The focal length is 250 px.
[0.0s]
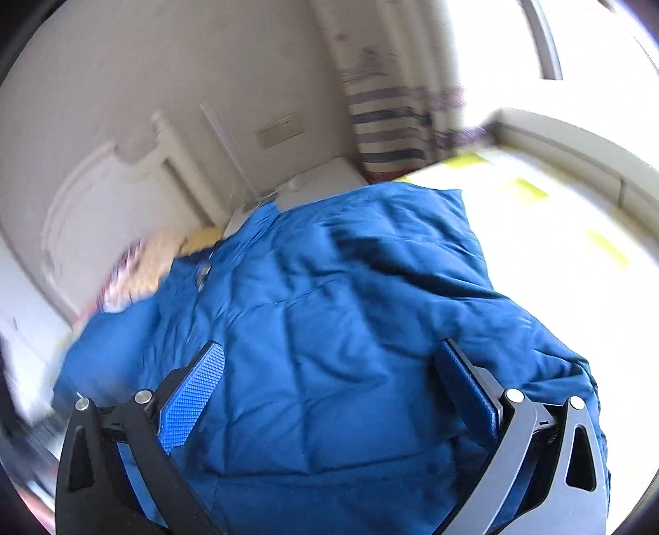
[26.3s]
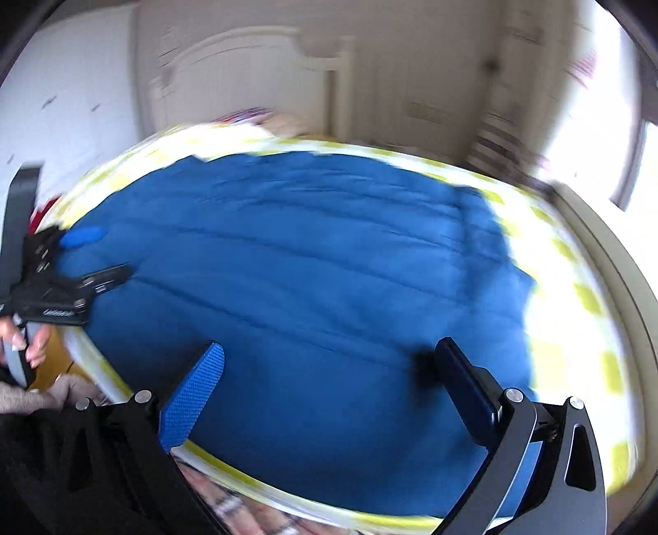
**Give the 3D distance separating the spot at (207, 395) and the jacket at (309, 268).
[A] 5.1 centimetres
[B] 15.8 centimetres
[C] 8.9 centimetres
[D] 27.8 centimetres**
[C]

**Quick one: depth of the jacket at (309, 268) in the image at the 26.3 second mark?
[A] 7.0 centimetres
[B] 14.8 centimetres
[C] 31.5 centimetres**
[B]

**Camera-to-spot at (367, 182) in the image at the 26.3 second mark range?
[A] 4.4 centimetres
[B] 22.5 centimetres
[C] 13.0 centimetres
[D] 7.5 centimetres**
[B]

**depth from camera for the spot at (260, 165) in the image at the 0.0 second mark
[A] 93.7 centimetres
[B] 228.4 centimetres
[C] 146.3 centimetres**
[A]

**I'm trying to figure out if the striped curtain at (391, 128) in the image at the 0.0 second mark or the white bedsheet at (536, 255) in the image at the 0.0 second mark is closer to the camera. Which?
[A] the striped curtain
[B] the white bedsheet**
[B]

